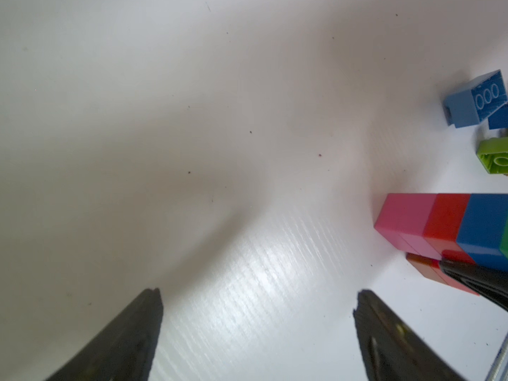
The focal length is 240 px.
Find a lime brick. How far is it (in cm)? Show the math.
Position in the image: (504, 154)
Edges: (504, 137), (506, 173)
Span in the image = sqrt((506 - 504)^2 + (173 - 137)^2) = 36 px
True span ≈ 3.6 cm
Depth = focal length * true span / span in the image = 240 * 3.6 / 36 = 24.0 cm
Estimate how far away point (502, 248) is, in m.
0.122
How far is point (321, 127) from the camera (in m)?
0.170
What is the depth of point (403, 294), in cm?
19.6
